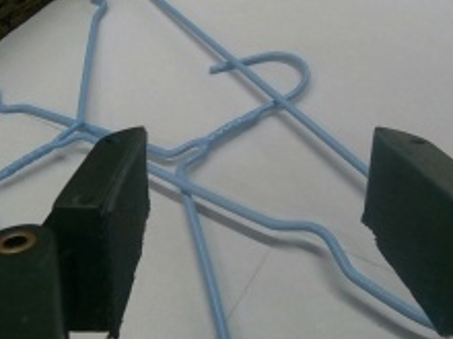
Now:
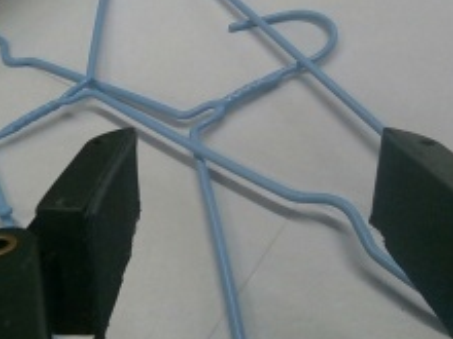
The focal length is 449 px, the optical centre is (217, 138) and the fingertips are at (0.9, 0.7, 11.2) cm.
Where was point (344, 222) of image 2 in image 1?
[323, 247]
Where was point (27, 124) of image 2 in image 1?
[21, 167]
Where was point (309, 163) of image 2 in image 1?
[289, 193]
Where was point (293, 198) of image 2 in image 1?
[275, 227]
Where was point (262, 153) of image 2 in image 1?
[244, 186]
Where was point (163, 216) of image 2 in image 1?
[154, 250]
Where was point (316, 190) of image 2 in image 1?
[296, 218]
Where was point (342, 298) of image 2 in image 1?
[324, 319]
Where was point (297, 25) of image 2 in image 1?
[272, 66]
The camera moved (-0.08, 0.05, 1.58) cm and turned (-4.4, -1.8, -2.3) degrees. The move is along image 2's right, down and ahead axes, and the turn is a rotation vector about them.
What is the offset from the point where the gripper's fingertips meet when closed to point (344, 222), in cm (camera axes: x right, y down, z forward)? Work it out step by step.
In image 1: (323, 247)
Lens distortion: small
Without the rotation = (323, 247) rotated by (4.4, 1.8, 2.3) degrees = (332, 216)
Shift in x = 332 - 344 = -12 px
Pixels from centre = 332 - 217 = 115 px
Depth = (focal length · move right - pixels from centre · move ahead) / shift = (449 · (-0.08) - 115 · 1.58) / (-12) = (-35.92 - 181.7) / (-12) = -217.62 / (-12) = 18.1 cm
Right of the camera = (x - centre x) · depth / focal length = (344 - 217) · 18.1 / 449 = 5.1 cm
Down from the camera = (y - centre y) · depth / focal length = (222 - 138) · 18.1 / 449 = 3.4 cm
Offset = (right, down, depth) - fingertips = (5.1, 3.4, 18.1) - (0.9, 0.7, 11.2) = (4.2, 2.7, 6.9) cm
Would closing now pinch that exact spot? no
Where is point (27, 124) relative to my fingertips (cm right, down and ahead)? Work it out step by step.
In image 1: (21, 167)
Lens distortion: small, but the parallax is too slight for a reliable depth
Depth ≈ 25.0 cm
Right of the camera = (x - centre x) · depth / focal length = (27 - 217) · 25.0 / 449 = -10.6 cm
Down from the camera = (y - centre y) · depth / focal length = (124 - 138) · 25.0 / 449 = -0.8 cm
Offset = (right, down, depth) - fingertips = (-10.6, -0.8, 25.0) - (0.9, 0.7, 11.2) = (-11.5, -1.5, 13.8) cm
Would closing now pinch that exact spot? no
